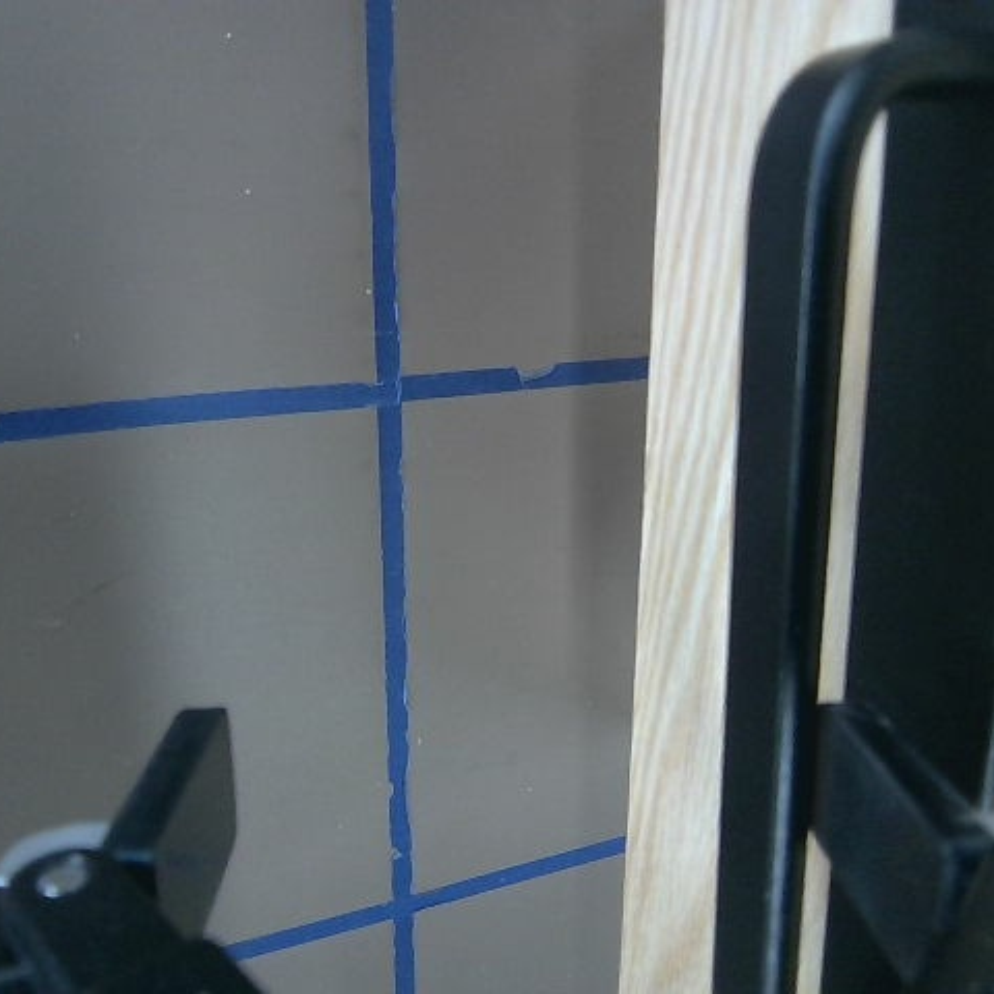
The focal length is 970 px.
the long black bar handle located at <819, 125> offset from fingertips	3.4 cm to the right, 9.0 cm up and 2.3 cm back
